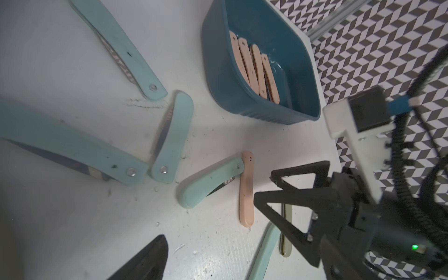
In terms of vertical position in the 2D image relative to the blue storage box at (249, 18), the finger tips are further down.
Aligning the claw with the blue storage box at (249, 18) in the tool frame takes 2.1 centimetres to the right and 15.3 centimetres up.
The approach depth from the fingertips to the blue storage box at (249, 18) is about 25.7 centimetres.
